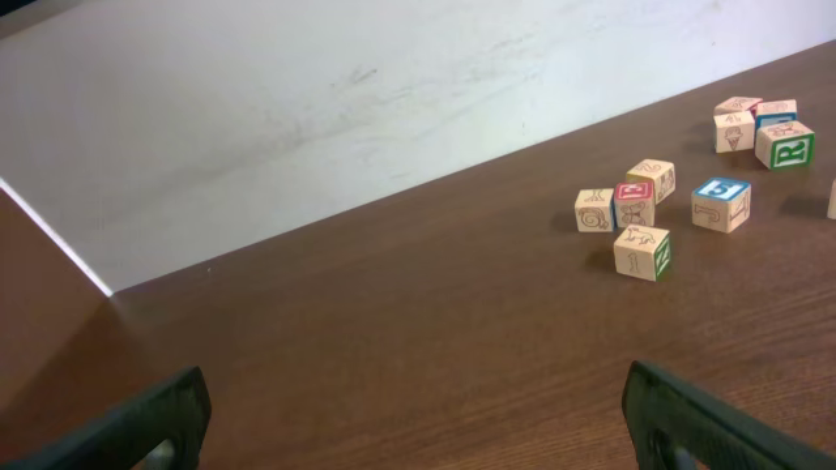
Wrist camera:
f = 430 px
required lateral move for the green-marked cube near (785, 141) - right
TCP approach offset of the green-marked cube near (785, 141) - 296 millimeters
